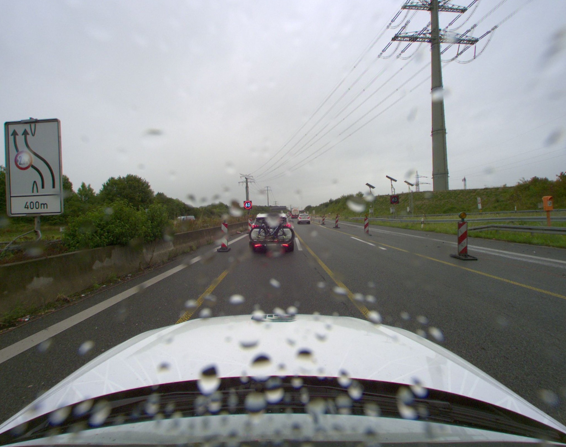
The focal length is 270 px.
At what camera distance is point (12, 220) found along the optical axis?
142 ft

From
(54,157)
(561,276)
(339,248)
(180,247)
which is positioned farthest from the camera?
(339,248)

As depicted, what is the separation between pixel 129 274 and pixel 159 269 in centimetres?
95

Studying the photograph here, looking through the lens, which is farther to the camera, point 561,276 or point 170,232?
point 170,232

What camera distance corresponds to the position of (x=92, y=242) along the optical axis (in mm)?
5880

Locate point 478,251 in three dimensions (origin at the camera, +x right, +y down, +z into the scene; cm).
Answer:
(723, 100, 1050)

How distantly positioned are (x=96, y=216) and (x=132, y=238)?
3.61ft

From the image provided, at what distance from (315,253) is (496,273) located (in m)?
5.27

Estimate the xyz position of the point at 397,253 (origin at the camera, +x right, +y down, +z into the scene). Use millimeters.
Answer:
(4116, 1074, 10097)

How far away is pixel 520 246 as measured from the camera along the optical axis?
454 inches

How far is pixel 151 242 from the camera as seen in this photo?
8.38m

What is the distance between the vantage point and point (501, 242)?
1342 centimetres

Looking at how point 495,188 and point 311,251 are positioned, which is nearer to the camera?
point 311,251

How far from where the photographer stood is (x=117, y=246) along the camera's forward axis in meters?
6.58

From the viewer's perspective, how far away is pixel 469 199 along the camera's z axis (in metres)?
55.8

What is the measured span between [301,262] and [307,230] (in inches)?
668

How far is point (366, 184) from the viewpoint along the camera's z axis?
47.4m

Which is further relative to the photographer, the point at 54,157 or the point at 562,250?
the point at 562,250

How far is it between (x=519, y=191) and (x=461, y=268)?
57981mm

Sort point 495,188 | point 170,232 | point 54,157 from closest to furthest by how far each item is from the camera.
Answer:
point 54,157
point 170,232
point 495,188

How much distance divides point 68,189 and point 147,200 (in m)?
64.4

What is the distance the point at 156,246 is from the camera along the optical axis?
8600 millimetres

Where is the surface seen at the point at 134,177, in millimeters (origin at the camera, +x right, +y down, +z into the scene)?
(-36456, -11157, 63485)
